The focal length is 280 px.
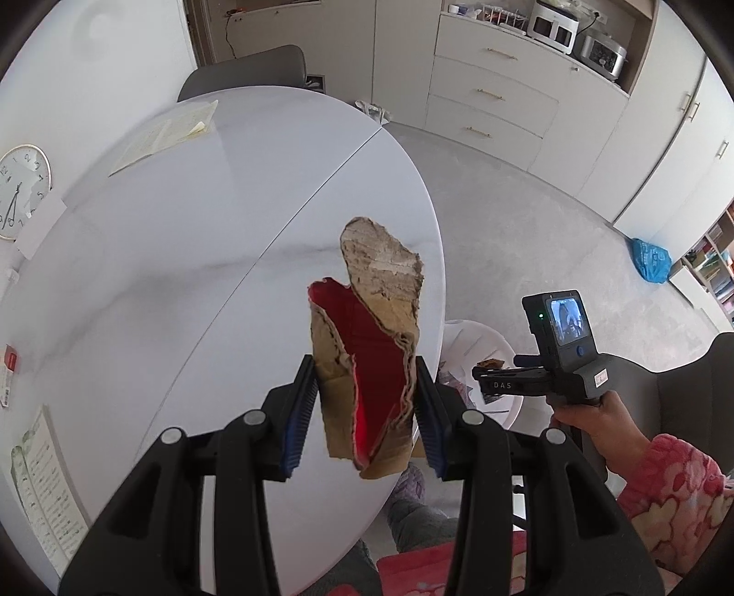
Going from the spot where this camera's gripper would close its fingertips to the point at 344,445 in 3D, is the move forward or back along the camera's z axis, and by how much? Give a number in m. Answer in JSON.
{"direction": "back", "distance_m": 0.032}

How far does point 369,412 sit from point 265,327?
216mm

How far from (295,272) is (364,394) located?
0.241m

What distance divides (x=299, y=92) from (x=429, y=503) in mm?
1332

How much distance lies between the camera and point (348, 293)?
10.4cm

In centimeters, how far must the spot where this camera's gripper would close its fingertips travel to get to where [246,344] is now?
18.9

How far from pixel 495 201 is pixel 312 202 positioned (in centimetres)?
145.8

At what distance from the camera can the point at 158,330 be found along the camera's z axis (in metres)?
0.277

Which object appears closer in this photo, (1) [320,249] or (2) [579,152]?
(1) [320,249]

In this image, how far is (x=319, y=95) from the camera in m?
0.553

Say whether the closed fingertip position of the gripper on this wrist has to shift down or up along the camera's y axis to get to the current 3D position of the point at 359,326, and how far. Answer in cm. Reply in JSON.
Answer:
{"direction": "up", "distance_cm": 2.5}

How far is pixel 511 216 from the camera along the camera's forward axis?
1.417m

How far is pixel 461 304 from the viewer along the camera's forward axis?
1.154 meters

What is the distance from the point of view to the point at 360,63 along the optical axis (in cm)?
143.3

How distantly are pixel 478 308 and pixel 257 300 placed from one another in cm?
105.0

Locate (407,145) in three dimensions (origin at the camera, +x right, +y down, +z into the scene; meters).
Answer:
(0.305, -1.029, 1.674)

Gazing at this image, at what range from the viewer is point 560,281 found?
1233 mm

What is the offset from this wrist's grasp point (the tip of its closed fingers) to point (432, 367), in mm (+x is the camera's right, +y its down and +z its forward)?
(71, 33, 140)

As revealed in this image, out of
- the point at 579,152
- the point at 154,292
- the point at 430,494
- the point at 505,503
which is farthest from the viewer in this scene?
the point at 579,152

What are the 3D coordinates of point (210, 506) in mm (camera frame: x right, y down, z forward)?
(-148, 203, 191)

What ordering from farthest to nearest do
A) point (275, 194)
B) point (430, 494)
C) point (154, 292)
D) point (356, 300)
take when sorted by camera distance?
point (430, 494) → point (275, 194) → point (154, 292) → point (356, 300)

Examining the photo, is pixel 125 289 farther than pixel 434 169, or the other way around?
pixel 434 169

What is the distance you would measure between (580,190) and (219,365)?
219.9 centimetres

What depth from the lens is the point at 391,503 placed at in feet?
2.523

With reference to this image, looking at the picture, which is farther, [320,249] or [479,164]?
[479,164]

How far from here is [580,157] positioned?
4.062ft

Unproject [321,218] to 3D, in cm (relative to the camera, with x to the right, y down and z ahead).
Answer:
(-5.2, -10.4, 35.3)
